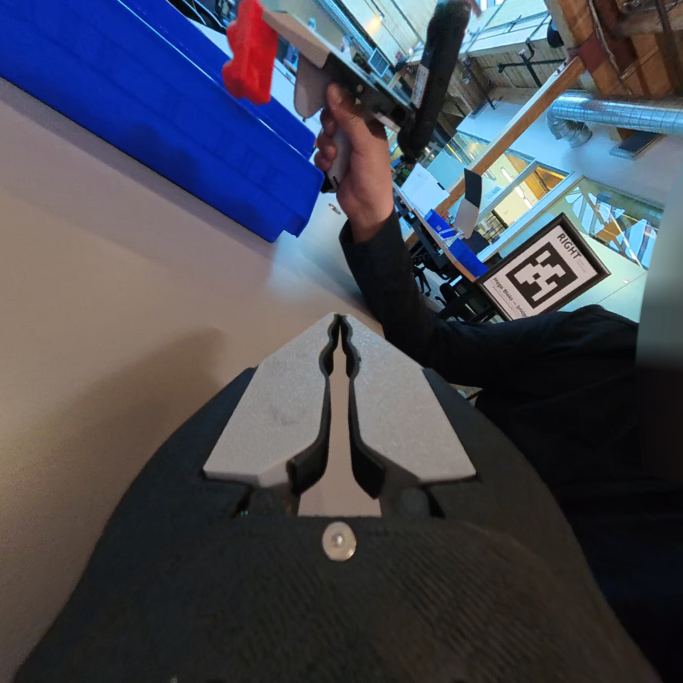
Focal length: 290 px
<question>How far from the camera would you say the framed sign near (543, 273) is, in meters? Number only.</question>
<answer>0.907</answer>
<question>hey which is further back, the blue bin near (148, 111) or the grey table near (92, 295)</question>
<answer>blue bin</answer>
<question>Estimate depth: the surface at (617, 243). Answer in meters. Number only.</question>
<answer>3.860</answer>
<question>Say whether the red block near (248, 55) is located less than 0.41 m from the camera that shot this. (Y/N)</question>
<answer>Y.</answer>
